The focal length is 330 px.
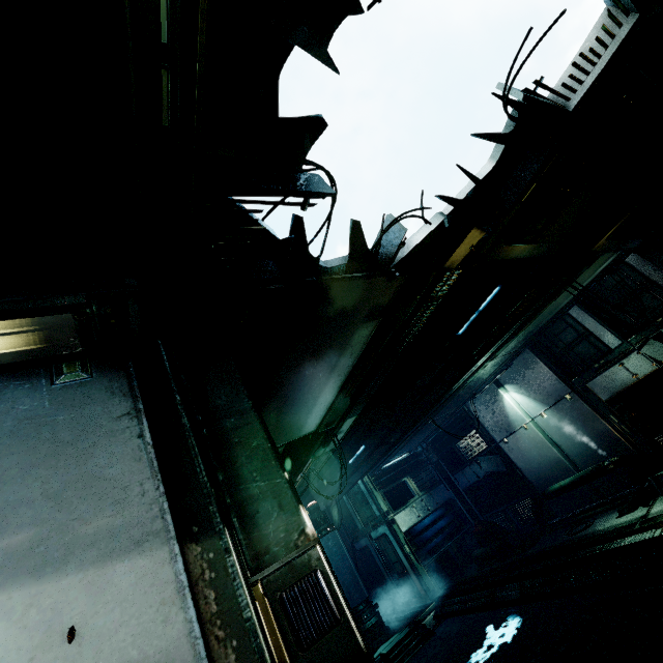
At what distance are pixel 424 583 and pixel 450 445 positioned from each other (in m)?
5.00

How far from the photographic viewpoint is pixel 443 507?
1348 centimetres

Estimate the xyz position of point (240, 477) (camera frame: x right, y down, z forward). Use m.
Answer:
(-0.39, 0.62, 1.42)

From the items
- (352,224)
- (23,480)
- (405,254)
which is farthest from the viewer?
(405,254)

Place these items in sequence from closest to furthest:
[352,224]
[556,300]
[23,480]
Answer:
[23,480] → [352,224] → [556,300]

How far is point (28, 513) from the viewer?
112 cm

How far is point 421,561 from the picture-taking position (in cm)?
1178

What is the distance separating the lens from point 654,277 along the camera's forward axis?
790 centimetres

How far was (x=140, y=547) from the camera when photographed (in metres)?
1.16

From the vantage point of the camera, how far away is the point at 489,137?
2834 millimetres

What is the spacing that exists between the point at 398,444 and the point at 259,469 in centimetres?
1116

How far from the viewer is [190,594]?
1114 mm

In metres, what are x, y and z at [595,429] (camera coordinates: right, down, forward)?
(7.49, 2.78, 9.42)

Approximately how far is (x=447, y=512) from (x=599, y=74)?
14420 mm

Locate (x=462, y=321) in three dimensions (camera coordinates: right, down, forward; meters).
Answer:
(2.78, -0.21, 7.03)

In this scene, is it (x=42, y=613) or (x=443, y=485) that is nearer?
(x=42, y=613)

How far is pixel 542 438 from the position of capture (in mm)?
10664

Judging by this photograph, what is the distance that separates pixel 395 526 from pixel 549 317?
8970 millimetres

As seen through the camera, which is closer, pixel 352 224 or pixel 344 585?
pixel 352 224

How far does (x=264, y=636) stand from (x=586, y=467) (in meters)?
12.0

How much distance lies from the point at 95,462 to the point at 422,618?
13.1 meters

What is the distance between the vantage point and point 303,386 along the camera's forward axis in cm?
430

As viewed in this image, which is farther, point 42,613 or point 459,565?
point 459,565
